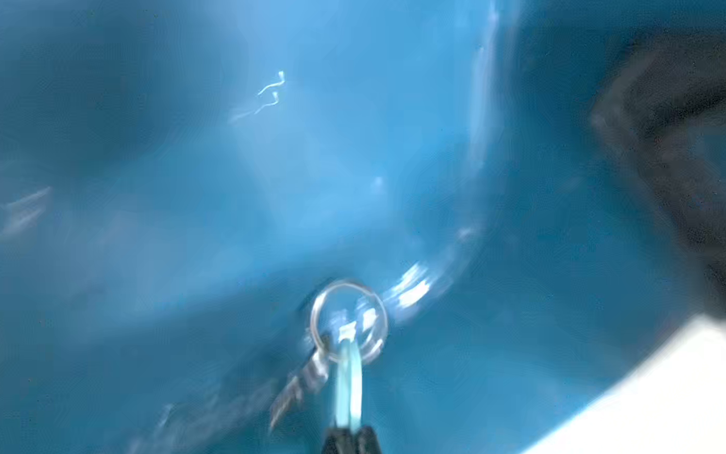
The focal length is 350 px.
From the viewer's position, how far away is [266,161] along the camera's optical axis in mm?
100

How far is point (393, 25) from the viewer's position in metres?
0.095

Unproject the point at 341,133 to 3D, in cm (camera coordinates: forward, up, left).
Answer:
(10.3, 2.5, 0.6)

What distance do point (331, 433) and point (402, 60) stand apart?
0.309 feet

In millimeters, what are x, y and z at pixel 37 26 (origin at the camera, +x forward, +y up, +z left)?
(79, 41, 73)

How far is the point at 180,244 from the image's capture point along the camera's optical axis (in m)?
0.099

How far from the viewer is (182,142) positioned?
9.4 cm

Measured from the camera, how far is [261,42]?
90mm

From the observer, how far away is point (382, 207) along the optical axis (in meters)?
0.115

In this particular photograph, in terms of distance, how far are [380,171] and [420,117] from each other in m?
0.019

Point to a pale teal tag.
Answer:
(347, 388)

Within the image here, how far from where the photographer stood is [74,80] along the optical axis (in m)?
0.085

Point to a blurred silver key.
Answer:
(318, 367)

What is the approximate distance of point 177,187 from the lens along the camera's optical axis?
0.316ft

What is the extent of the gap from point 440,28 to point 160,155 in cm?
8.2

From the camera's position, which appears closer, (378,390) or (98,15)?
(98,15)

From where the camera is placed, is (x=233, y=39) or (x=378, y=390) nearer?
(x=233, y=39)

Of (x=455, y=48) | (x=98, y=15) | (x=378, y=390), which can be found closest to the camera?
(x=98, y=15)
